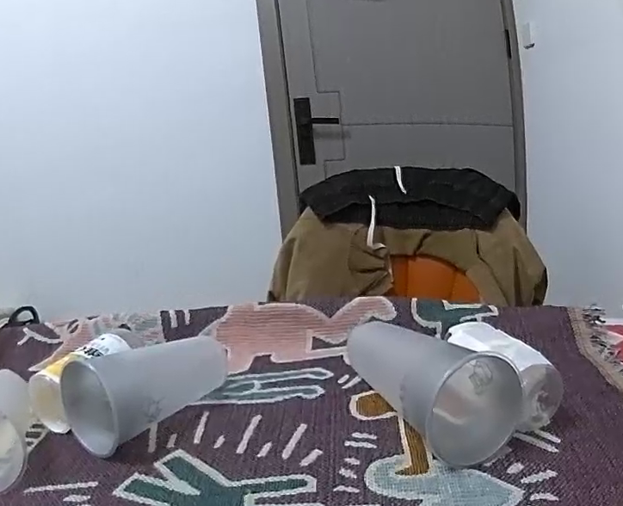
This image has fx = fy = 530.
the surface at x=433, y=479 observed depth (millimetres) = 344
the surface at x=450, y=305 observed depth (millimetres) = 626
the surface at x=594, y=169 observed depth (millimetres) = 1301
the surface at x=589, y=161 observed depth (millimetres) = 1321
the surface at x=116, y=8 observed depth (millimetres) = 1733
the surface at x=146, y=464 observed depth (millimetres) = 385
